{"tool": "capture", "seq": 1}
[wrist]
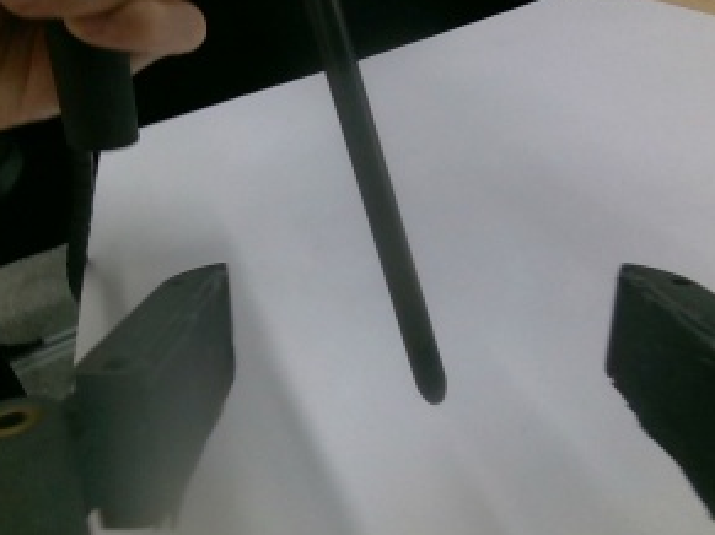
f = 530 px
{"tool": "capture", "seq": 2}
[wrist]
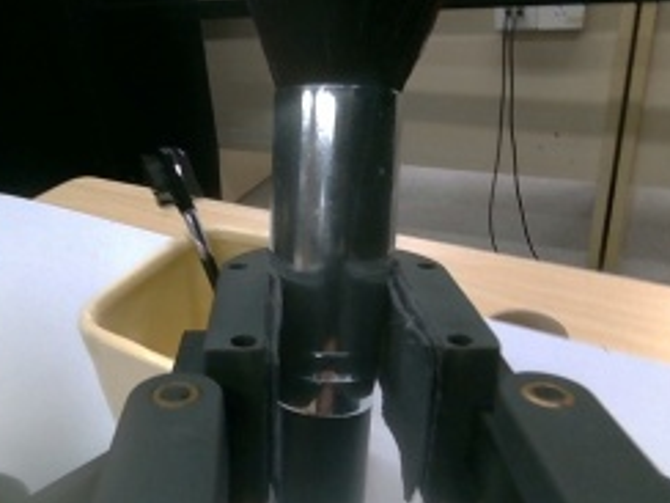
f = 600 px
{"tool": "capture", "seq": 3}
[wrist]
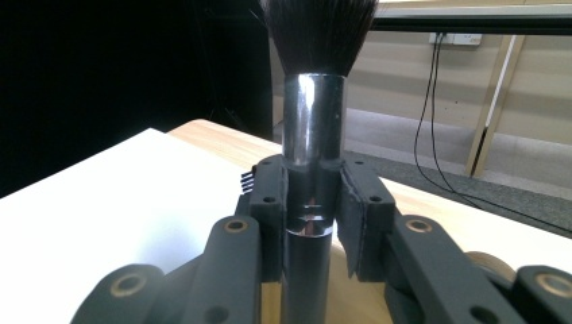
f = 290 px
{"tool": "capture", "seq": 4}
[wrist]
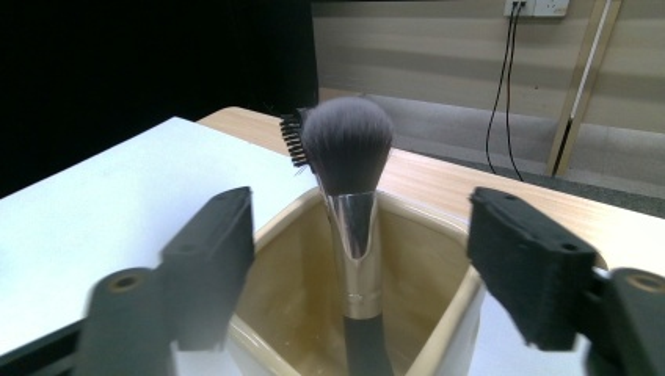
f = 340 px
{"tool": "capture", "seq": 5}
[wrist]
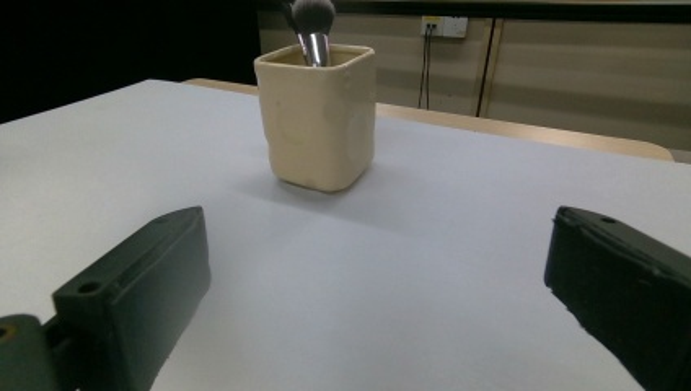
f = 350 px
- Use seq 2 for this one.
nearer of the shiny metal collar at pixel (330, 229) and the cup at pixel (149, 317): the shiny metal collar
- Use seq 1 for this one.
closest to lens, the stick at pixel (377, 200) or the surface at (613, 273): the stick at pixel (377, 200)
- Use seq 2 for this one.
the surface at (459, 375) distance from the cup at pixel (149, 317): 7.3 in
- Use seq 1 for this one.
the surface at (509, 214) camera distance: 11.1 in
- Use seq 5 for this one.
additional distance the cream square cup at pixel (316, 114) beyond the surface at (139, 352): 8.1 in
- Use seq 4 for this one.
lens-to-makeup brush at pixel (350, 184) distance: 5.1 in
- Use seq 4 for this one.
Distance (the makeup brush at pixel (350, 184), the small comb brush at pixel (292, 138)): 1.4 in
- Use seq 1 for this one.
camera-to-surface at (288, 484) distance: 7.6 in
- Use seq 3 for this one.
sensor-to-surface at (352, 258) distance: 3.2 in
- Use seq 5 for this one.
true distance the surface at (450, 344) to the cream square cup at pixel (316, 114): 7.0 in
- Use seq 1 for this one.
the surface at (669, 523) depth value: 6.1 in
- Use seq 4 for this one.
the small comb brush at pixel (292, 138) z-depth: 5.7 in
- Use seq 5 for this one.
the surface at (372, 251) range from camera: 9.8 in
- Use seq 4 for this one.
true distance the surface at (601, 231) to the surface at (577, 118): 43.5 in
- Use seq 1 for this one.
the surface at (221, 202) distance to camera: 14.0 in
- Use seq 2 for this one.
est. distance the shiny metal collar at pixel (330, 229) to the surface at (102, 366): 5.9 in
